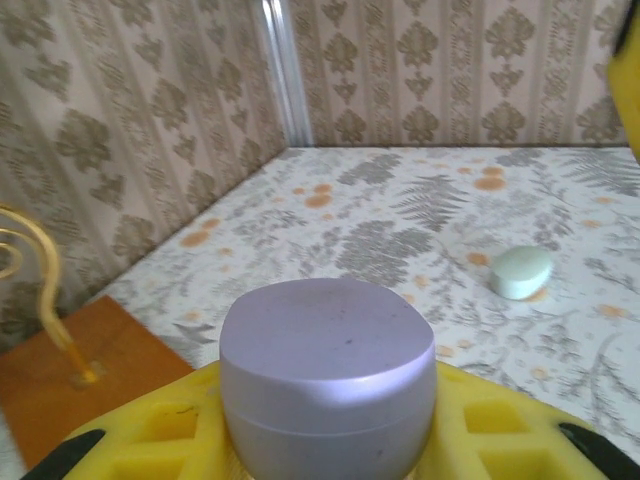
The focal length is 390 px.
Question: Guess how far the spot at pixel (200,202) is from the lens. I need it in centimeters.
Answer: 62.1 centimeters

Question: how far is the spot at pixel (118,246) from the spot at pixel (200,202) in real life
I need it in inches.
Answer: 6.1 inches

